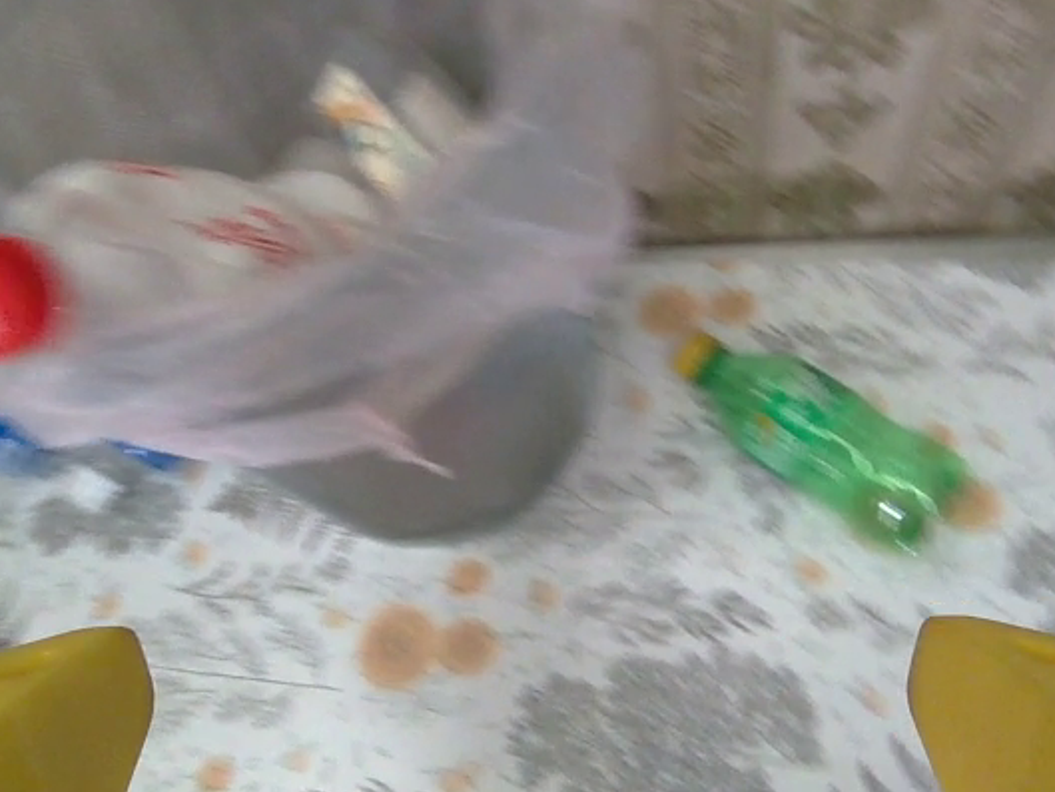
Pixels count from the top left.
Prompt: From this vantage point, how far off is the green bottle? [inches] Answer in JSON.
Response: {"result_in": 15.7}

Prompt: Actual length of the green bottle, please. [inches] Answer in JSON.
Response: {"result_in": 6.1}

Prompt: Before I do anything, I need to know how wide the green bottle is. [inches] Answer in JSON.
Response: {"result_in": 2.3}

